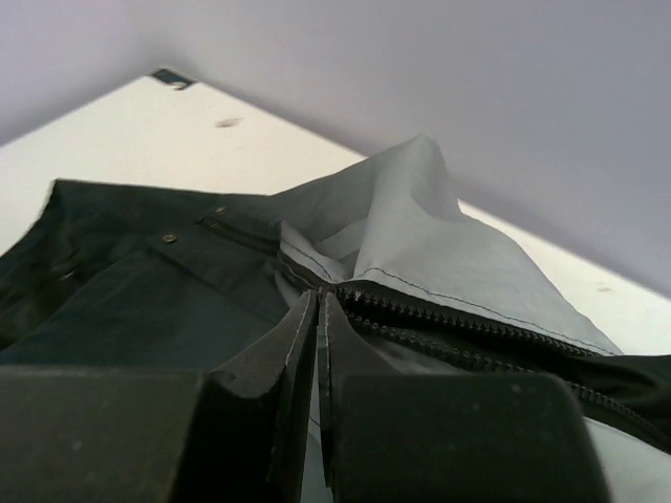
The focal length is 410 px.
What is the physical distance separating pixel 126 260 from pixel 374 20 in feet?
1.080

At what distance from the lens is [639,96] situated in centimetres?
27.6

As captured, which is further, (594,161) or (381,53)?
(381,53)

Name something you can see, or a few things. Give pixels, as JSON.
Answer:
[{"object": "zipper", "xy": [472, 320]}]

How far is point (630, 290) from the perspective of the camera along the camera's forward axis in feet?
1.144

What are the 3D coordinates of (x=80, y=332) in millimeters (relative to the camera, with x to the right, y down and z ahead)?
(-216, 63, 343)

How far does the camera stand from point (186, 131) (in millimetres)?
588

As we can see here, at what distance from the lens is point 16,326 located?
0.357m

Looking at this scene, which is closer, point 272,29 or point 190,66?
point 272,29

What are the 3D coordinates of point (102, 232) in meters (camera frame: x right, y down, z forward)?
(-0.240, -0.026, 0.418)

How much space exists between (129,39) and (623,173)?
2.545 feet

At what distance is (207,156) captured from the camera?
541mm

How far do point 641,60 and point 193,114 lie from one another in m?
0.551

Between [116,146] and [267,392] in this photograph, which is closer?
[267,392]

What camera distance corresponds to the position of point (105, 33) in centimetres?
68.2

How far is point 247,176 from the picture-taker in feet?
1.656

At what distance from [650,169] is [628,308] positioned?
115 millimetres

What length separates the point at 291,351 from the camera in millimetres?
92
